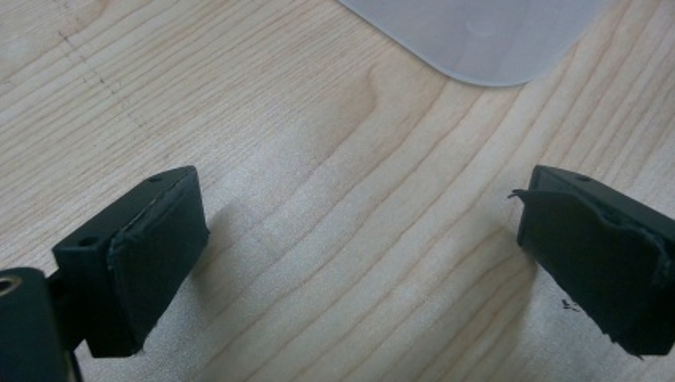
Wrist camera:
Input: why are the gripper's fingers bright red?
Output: They're black, not red
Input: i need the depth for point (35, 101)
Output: The camera is 11.7 centimetres from point (35, 101).
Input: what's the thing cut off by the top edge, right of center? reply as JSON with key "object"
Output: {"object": "translucent grey plastic item with a rounded corner"}
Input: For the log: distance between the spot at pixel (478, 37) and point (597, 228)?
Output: roughly 8.8 centimetres
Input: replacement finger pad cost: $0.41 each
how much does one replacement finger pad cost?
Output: A replacement finger pad costs $0.41.
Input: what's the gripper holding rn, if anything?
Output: Nothing, it's empty
